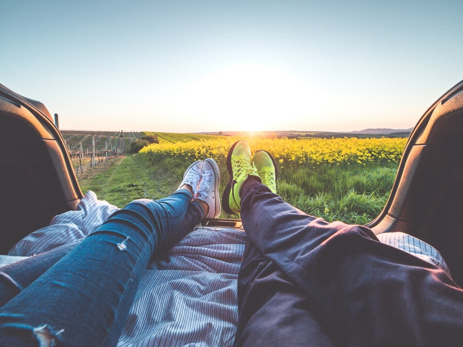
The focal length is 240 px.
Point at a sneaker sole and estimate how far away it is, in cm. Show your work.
Location: (229, 184)
Edges: (226, 212), (233, 143)
Span in the image = √((233 - 226)² + (212 - 143)²) = 69 px
Real span ≈ 27.0 cm
Distance from the camera = focal length × real span / span in the image = 240 × 27.0 / 69 = 93.9 cm
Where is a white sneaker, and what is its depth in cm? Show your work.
Location: (210, 188)
Edges: (209, 157), (211, 217)
Span in the image = √((211 - 209)² + (217 - 157)²) = 60 px
Real span ≈ 23.1 cm
Distance from the camera = focal length × real span / span in the image = 240 × 23.1 / 60 = 92.4 cm
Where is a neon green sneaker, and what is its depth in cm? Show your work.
Location: (236, 175)
Edges: (229, 213), (244, 140)
Span in the image = √((244 - 229)² + (213 - 140)²) = 75 px
Real span ≈ 30.1 cm
Distance from the camera = focal length × real span / span in the image = 240 × 30.1 / 75 = 96.3 cm
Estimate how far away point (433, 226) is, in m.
0.559
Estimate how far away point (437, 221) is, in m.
0.553
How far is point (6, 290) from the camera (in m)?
0.399
